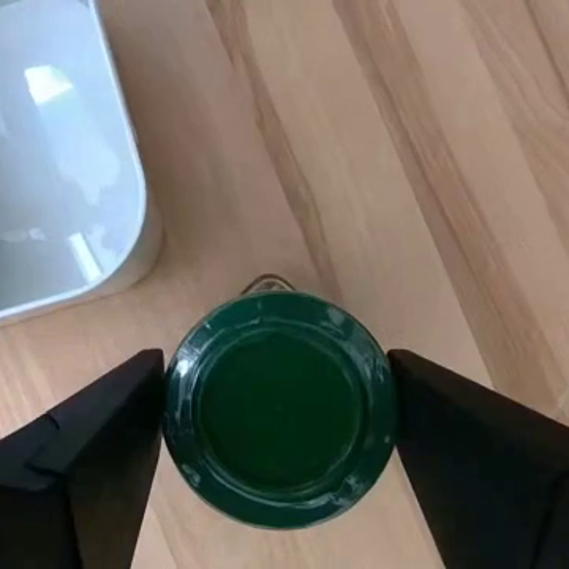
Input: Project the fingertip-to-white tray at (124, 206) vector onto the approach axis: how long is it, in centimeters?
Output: 10.4
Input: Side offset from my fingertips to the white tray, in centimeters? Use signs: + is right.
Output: -5.2
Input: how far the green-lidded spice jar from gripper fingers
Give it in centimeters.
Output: 1.8
